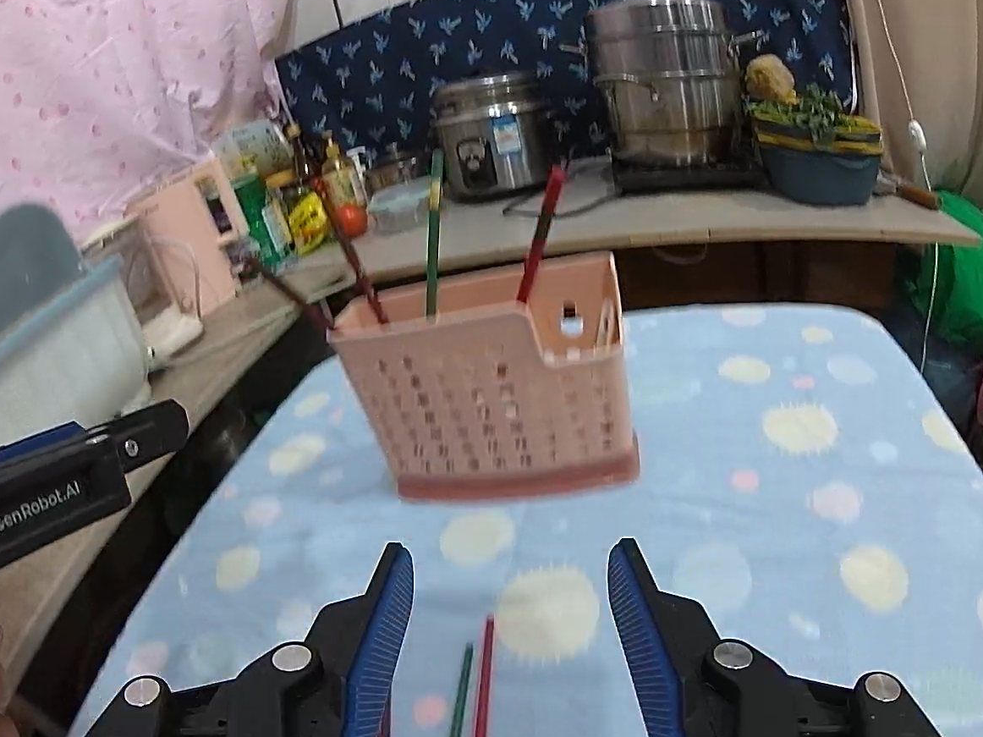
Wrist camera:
distance from camera to the pink basket seen at [490, 398]: 33.1 centimetres
the pink basket seen at [490, 398] width (real): 17.9 centimetres
the blue cloth seen at [810, 494] depth value: 31.0 centimetres
